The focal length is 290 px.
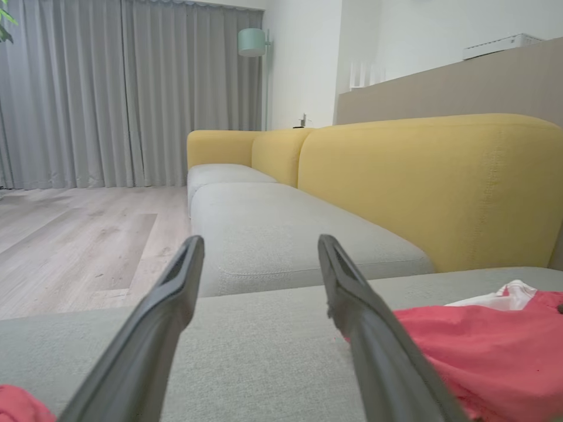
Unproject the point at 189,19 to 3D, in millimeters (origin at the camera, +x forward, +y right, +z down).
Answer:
(3196, -1039, -2160)

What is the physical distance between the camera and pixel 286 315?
362mm

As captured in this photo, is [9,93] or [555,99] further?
[9,93]

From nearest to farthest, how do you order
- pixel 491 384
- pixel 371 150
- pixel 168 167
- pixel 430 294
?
pixel 491 384, pixel 430 294, pixel 371 150, pixel 168 167

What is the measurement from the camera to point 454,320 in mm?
287

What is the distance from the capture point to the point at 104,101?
307.5 cm

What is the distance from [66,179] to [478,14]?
3.797 meters

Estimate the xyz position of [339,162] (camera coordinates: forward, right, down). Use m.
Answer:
(1.250, 0.245, -0.205)

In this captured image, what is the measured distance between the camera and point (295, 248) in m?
0.664

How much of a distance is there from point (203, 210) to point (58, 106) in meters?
3.046

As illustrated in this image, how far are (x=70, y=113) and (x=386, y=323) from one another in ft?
12.810

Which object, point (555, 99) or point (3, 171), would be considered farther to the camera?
point (3, 171)

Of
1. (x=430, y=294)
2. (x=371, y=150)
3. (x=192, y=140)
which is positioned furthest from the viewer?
(x=192, y=140)

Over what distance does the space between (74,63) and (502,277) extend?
12.869ft

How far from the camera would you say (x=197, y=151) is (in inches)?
107.70

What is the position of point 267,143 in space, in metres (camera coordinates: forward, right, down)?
(2.289, -0.117, -0.530)

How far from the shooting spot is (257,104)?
144.54 inches

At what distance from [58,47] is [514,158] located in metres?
3.923

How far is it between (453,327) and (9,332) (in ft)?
1.625

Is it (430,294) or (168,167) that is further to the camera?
(168,167)

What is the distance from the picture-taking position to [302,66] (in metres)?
2.352

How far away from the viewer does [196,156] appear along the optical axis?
2.740 m

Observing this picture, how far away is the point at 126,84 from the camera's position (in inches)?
122.71
